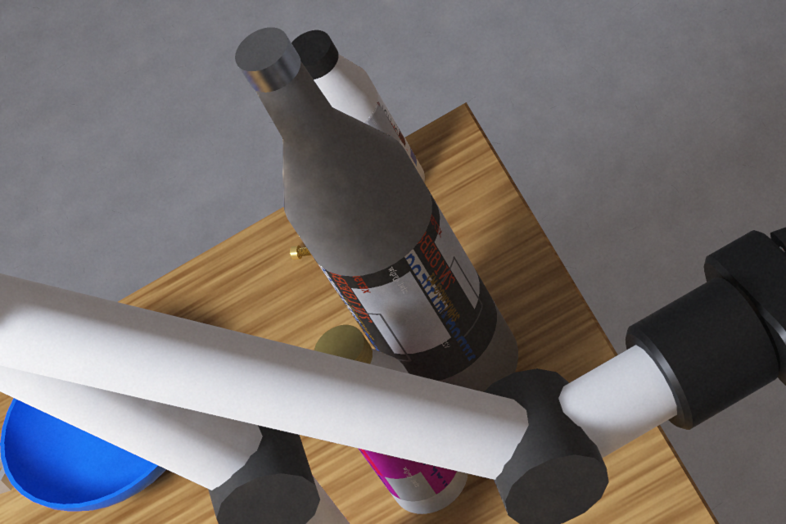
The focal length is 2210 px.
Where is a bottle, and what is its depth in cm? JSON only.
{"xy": [377, 229], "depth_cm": 121.0}
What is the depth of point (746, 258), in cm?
114.6
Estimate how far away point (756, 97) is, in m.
2.474
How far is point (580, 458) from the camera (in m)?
1.091
